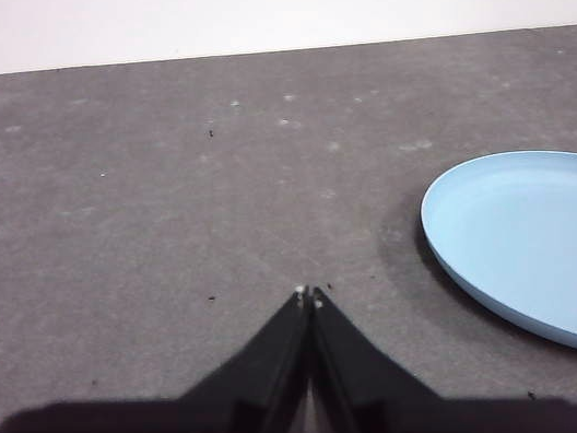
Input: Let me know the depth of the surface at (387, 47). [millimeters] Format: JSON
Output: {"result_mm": 736}
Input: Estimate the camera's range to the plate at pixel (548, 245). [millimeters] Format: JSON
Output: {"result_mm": 325}
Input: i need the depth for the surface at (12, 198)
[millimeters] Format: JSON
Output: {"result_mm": 419}
